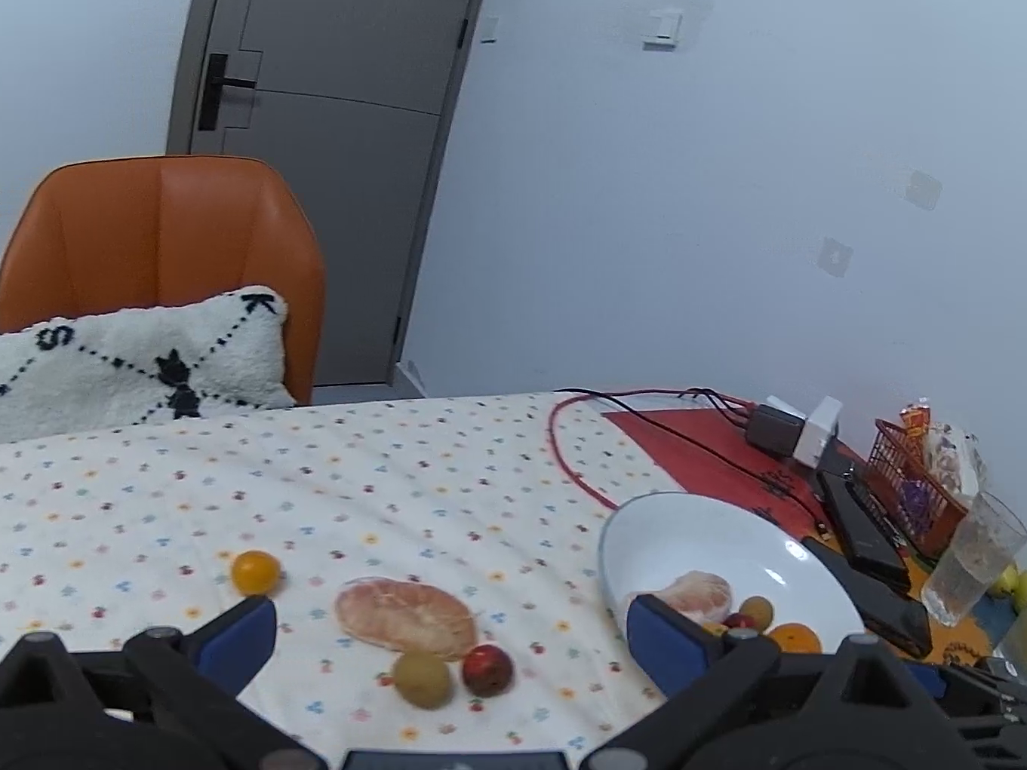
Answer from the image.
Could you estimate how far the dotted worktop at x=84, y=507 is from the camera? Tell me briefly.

The distance between the lens and the dotted worktop at x=84, y=507 is 11.7 inches.

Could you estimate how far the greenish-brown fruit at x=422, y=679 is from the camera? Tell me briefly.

The distance between the lens and the greenish-brown fruit at x=422, y=679 is 9.5 inches.

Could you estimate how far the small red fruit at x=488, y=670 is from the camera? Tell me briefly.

The distance between the lens and the small red fruit at x=488, y=670 is 9.9 inches.

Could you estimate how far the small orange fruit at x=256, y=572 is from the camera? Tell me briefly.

The distance between the lens and the small orange fruit at x=256, y=572 is 10.8 inches.

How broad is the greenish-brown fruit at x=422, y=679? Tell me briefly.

A gripper closing on the greenish-brown fruit at x=422, y=679 needs an opening of about 1.1 inches.

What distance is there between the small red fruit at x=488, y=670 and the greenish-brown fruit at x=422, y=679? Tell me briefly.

From the small red fruit at x=488, y=670 to the greenish-brown fruit at x=422, y=679 it is 1.3 inches.

